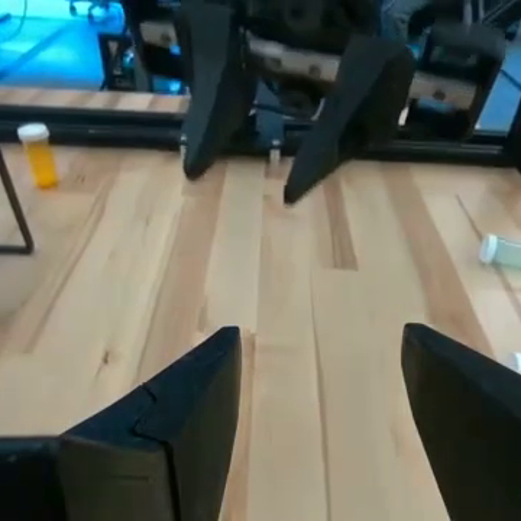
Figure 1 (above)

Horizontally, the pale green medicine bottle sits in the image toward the right.
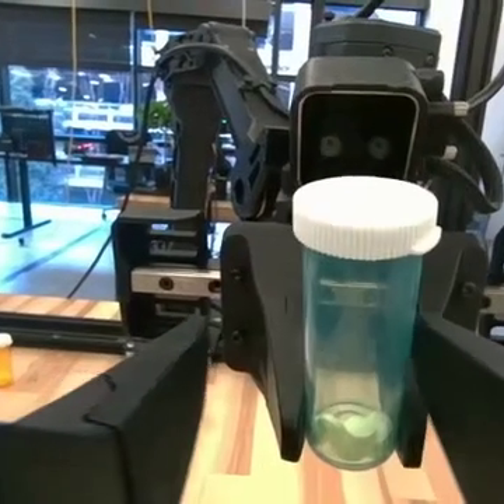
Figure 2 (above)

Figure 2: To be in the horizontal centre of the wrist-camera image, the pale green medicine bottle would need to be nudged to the left.
